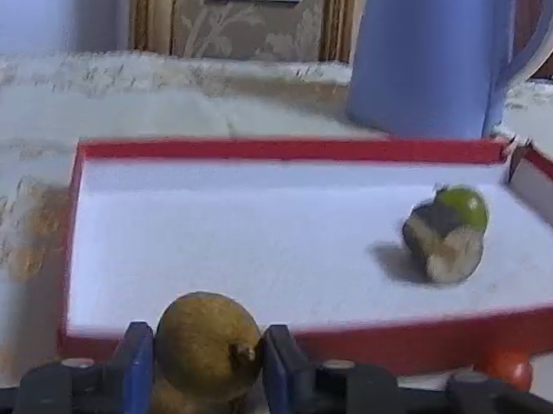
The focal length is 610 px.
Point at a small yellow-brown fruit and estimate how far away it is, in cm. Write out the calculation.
Location: (208, 340)
Edges: (207, 292), (207, 400)
Size in pixels = 400 - 292 = 108 px
Physical size ~ 2.7 cm
Depth = focal length * physical size / size in pixels = 610 * 2.7 / 108 = 15.2 cm
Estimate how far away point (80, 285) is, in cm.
28.1
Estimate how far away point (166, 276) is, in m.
0.293
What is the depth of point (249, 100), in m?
0.588
